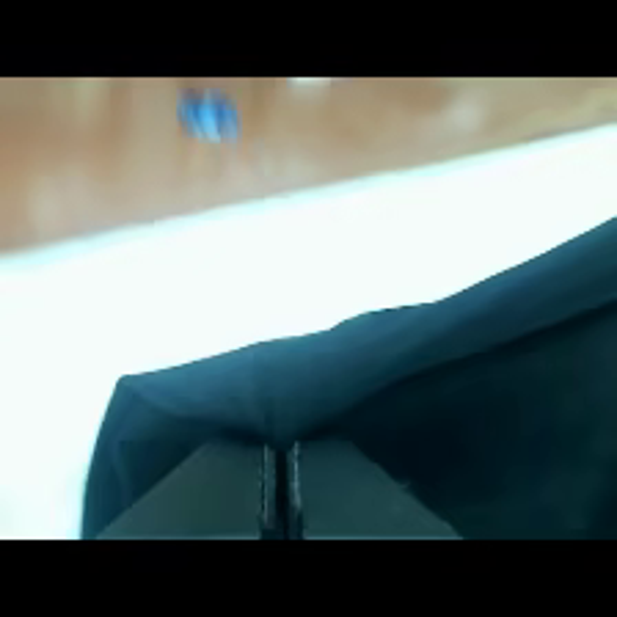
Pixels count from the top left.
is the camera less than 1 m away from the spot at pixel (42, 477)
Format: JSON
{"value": true}

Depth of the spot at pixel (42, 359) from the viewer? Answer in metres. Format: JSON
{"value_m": 0.713}

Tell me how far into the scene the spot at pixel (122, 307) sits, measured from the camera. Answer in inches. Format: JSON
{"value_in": 31.1}

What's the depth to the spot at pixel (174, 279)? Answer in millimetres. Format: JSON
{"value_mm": 840}

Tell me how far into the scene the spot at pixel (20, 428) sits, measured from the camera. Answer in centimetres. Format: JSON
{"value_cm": 65.2}

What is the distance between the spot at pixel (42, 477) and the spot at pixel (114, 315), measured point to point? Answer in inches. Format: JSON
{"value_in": 8.7}

